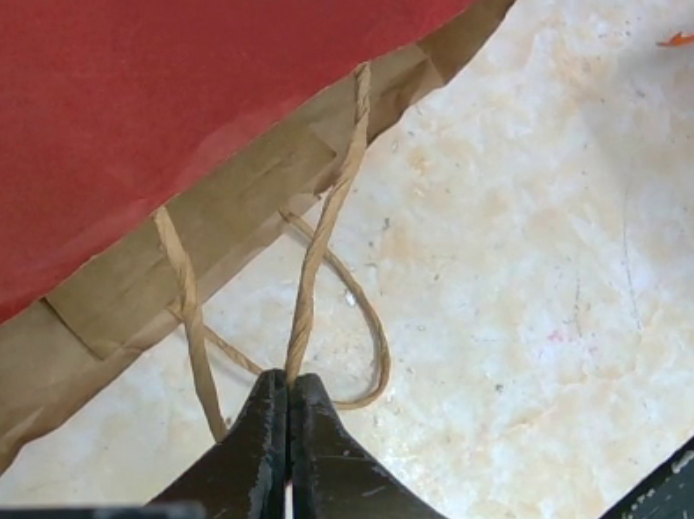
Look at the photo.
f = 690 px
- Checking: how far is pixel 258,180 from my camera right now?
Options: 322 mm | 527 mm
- 322 mm
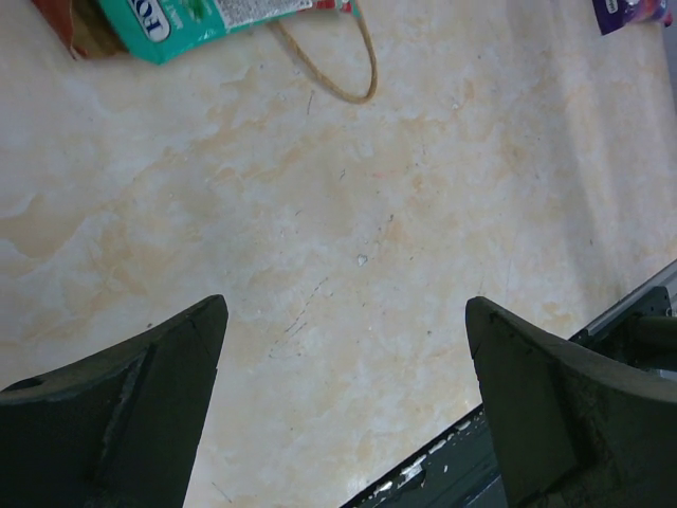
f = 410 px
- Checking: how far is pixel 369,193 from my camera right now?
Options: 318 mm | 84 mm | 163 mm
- 318 mm
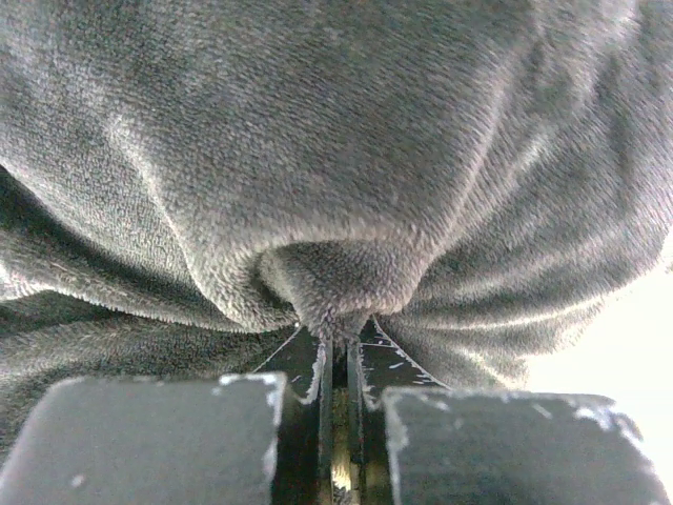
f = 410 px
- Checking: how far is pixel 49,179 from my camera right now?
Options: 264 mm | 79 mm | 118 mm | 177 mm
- 118 mm
